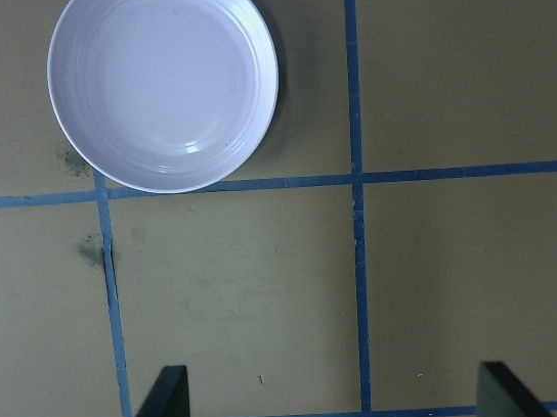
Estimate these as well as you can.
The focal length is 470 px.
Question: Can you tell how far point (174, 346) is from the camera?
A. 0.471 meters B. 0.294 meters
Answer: A.

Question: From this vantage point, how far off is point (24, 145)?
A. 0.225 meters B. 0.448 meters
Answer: B.

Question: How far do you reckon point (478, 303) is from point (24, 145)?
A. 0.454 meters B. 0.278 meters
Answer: A.

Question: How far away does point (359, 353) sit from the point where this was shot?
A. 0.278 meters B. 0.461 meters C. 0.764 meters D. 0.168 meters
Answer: B.

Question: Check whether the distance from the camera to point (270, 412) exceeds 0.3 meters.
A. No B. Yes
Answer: B.

